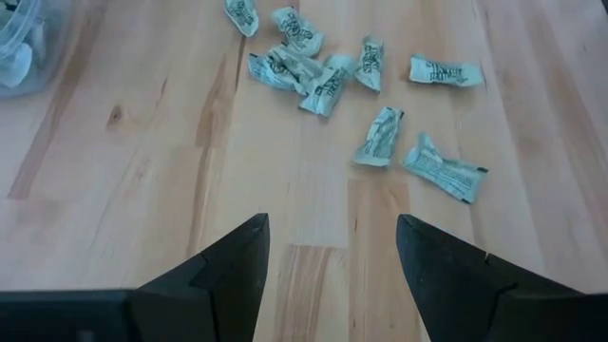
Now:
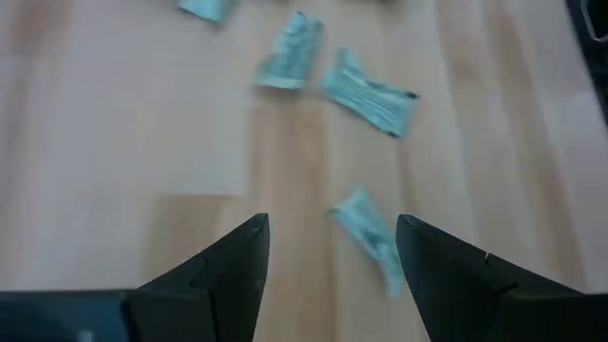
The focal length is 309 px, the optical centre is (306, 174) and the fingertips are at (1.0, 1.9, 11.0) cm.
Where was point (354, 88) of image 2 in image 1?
[432, 164]
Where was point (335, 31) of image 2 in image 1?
[416, 119]
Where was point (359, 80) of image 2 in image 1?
[436, 158]
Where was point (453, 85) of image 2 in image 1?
[521, 160]
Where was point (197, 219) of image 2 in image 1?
[310, 266]
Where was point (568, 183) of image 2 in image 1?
out of view
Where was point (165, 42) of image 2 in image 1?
[290, 132]
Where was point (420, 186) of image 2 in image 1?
[492, 243]
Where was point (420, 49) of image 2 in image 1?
[488, 130]
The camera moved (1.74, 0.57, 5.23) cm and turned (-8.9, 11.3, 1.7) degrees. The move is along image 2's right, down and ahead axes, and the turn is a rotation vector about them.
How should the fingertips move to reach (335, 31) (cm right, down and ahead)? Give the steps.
Match in image 1: (416, 119)
Lens distortion: small
Without the rotation = (416, 119) rotated by (8.9, -11.3, -1.7) degrees = (352, 69)
Disparity in y = 69 − 31 = 38 px
Pixels from centre = 69 − 174 = -105 px
Depth = (focal length × move down − pixels from centre × move ahead) ÷ disparity = (309 × 0.57 − (-105) × 5.23) ÷ 38 = (176.13 − (-549.15)) ÷ 38 = 725.28 ÷ 38 = 19.1 cm
Right of the camera = (x − centre x) × depth ÷ focal length = (335 − 306) × 19.1 ÷ 309 = 1.8 cm
Down from the camera = (y − centre y) × depth ÷ focal length = (31 − 174) × 19.1 ÷ 309 = -8.8 cm
From the fingertips = (right, down, depth) − fingertips = (1.8, -8.8, 19.1) − (1.0, 1.9, 11.0) = (0.8, -10.7, 8.1) cm
If I closed now, would that point be between the fingertips? no
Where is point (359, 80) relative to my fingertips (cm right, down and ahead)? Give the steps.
Match in image 1: (436, 158)
Lens distortion: small
Without the rotation = (436, 158) rotated by (8.9, -11.3, -1.7) degrees = (370, 109)
Disparity in y = 109 − 80 = 29 px
Pixels from centre = 109 − 174 = -65 px
Depth = (focal length × move down − pixels from centre × move ahead) ÷ disparity = (309 × 0.57 − (-65) × 5.23) ÷ 29 = (176.13 − (-339.95)) ÷ 29 = 516.08 ÷ 29 = 17.8 cm
Right of the camera = (x − centre x) × depth ÷ focal length = (359 − 306) × 17.8 ÷ 309 = 3.1 cm
Down from the camera = (y − centre y) × depth ÷ focal length = (80 − 174) × 17.8 ÷ 309 = -5.4 cm
From the fingertips = (right, down, depth) − fingertips = (3.1, -5.4, 17.8) − (1.0, 1.9, 11.0) = (2.1, -7.3, 6.8) cm
If I closed now, would that point be between the fingertips? no
